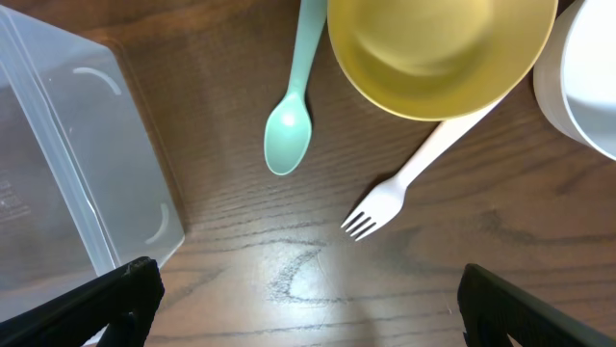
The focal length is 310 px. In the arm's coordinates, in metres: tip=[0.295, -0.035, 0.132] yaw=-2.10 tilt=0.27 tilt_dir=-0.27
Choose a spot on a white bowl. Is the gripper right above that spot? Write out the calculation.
White bowl: pixel (576, 63)
Where the gripper would land: (319, 186)
Gap right in the picture ≈ 0.168 m
Gap up in the picture ≈ 0.089 m
Picture right, in the arm's axes = (cos(yaw), sin(yaw)) = (cos(-2.10), sin(-2.10)) = (-0.505, -0.863)
Picture up, in the arm's axes = (-sin(yaw), cos(yaw)) = (0.863, -0.505)
Move = gap right × picture right + gap up × picture up = 0.168 × (-0.505, -0.863) + 0.089 × (0.863, -0.505) = (-0.008, -0.190) m
New position = tip + move = (0.295, -0.035) + (-0.008, -0.190) = (0.287, -0.225) m
Length of the move = √((-0.008)² + (-0.190)²) = 0.190 m
Lined up (within 0.02 m)? 0.190 ≥ 0.02, so no
